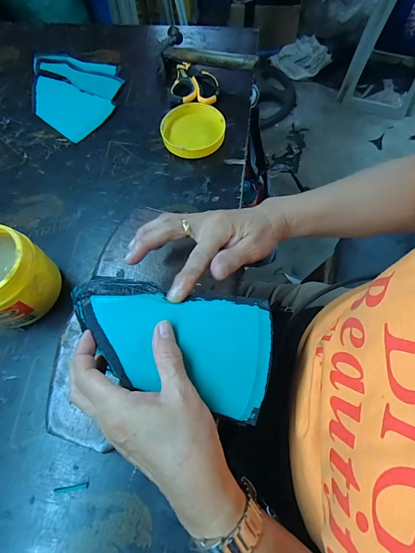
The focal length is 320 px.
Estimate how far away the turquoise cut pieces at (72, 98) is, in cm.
54.4
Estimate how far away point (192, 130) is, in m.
0.461
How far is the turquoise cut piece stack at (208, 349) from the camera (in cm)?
26.8
